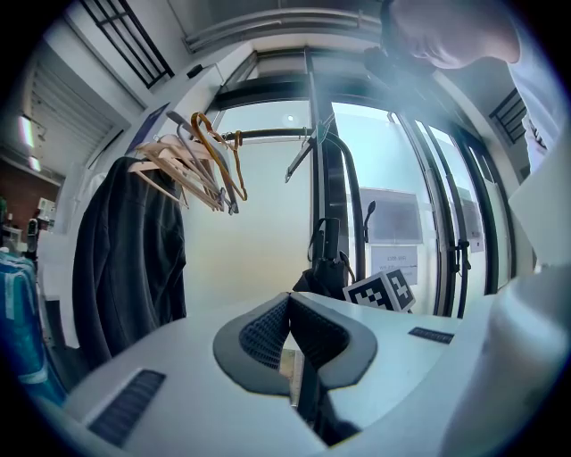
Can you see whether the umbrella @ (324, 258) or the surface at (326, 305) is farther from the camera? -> the umbrella @ (324, 258)
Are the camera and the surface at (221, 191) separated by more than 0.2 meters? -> yes
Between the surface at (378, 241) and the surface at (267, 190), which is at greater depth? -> the surface at (267, 190)
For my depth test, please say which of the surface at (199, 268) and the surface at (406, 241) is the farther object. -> the surface at (199, 268)
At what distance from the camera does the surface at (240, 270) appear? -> 0.647 meters
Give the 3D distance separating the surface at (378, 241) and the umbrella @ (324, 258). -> 0.493 meters
